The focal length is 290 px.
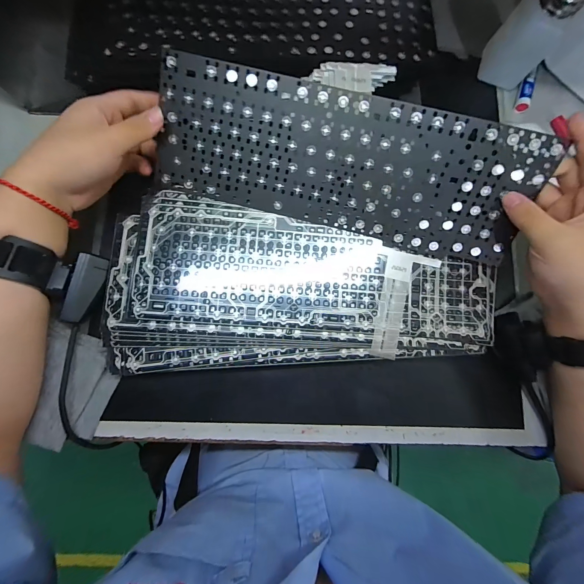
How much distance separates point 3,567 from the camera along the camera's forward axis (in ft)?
0.558

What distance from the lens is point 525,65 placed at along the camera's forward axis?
36.3 cm

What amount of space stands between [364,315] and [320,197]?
0.425 ft

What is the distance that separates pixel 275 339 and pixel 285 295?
0.046m

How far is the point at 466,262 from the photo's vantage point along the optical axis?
310 mm

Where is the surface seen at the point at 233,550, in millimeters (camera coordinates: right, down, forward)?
(-45, 198, 220)

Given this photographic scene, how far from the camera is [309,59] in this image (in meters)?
0.319

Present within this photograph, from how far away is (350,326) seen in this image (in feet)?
0.971

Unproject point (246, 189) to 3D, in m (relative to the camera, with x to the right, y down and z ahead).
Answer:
(-0.047, -0.106, 0.295)

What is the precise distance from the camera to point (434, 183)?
0.272 m

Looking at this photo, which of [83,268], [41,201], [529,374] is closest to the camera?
[41,201]

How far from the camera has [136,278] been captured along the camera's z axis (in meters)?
0.285

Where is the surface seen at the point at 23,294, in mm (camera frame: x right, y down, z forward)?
(-239, 2, 255)

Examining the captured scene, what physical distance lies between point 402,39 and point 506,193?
222 mm

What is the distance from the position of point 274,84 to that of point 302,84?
0.025m

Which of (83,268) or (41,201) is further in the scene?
(83,268)

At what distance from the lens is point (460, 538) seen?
9.22 inches

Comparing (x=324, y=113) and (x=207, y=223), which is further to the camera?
(x=207, y=223)

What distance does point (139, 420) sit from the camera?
294mm

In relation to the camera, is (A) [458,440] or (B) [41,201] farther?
(A) [458,440]

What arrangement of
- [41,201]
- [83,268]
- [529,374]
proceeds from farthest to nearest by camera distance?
[529,374]
[83,268]
[41,201]

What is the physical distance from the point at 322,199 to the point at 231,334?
6.46 inches

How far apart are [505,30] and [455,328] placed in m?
0.373
